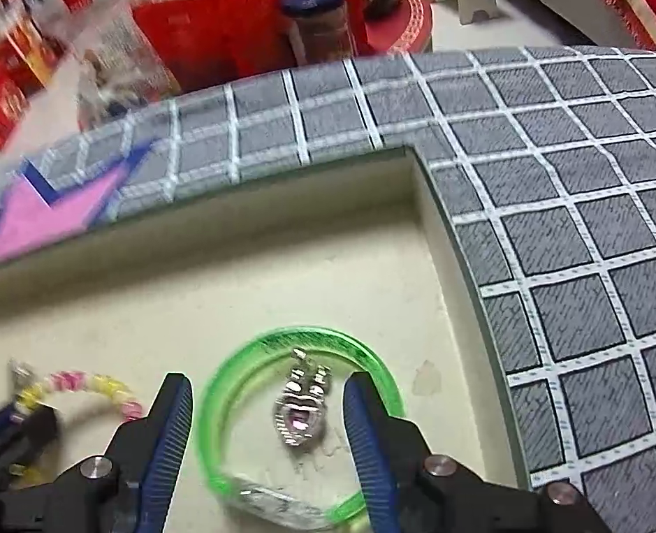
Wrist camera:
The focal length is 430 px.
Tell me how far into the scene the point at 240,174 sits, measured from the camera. roughly 248 millimeters
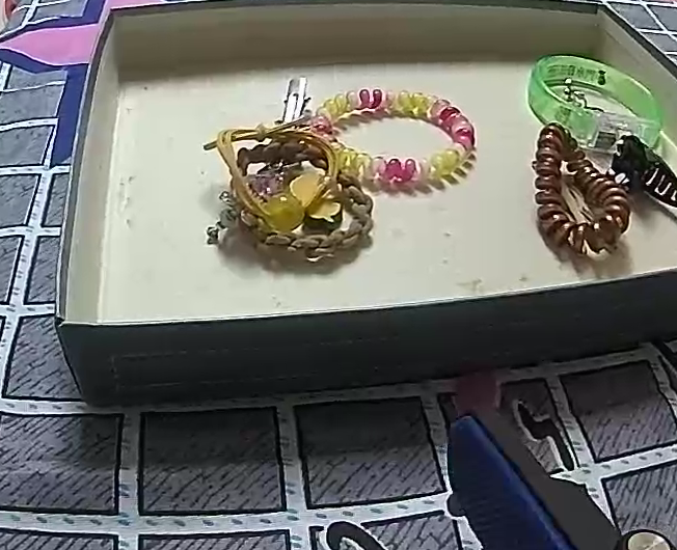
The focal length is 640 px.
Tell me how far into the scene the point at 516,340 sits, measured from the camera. roughly 187 millimeters
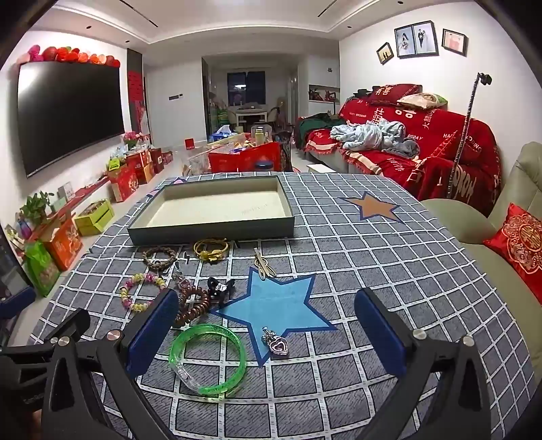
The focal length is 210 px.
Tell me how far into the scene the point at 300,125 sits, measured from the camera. roughly 2661 millimeters
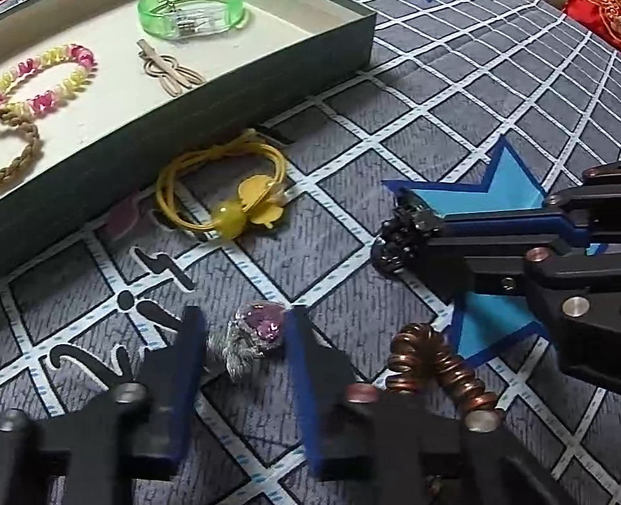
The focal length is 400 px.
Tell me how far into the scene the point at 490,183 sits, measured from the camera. roughly 180 millimeters
